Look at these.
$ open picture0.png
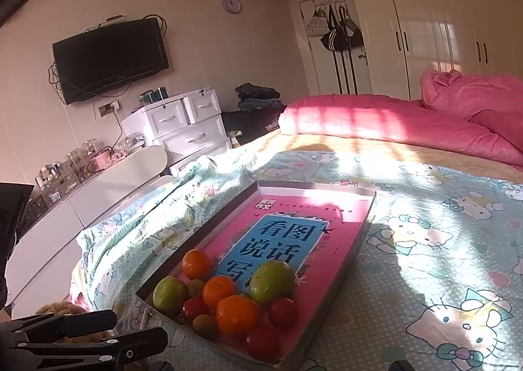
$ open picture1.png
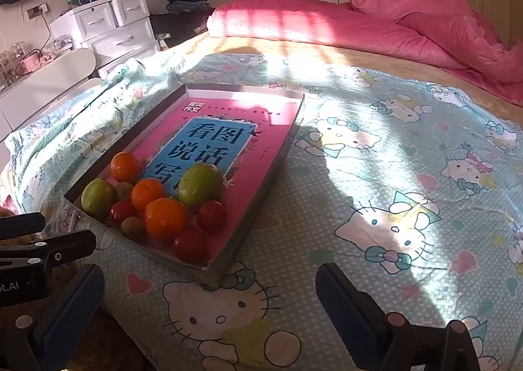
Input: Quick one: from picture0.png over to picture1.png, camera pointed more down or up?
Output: down
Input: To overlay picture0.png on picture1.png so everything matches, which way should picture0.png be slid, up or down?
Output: up
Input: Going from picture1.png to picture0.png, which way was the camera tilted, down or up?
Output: up
